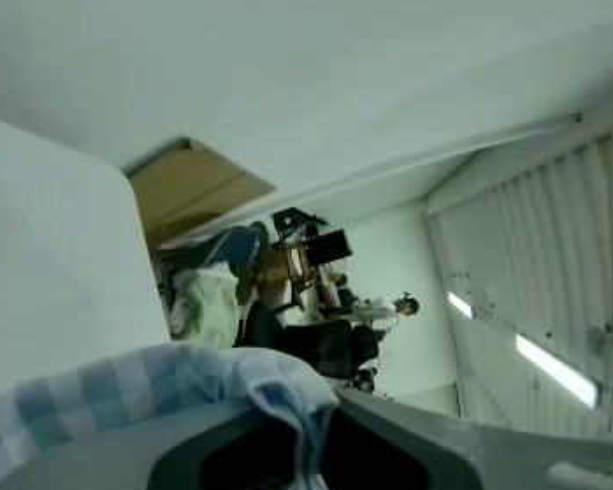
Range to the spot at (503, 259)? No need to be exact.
2.7m
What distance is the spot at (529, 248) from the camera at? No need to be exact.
2.2m
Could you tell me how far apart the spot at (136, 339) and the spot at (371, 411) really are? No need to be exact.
0.3m
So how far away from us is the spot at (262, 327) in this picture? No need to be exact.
1.8m
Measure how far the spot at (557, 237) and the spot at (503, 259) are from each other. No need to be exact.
1.0m
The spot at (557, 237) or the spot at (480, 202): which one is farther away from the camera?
The spot at (480, 202)
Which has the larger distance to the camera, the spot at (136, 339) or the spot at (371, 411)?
The spot at (136, 339)
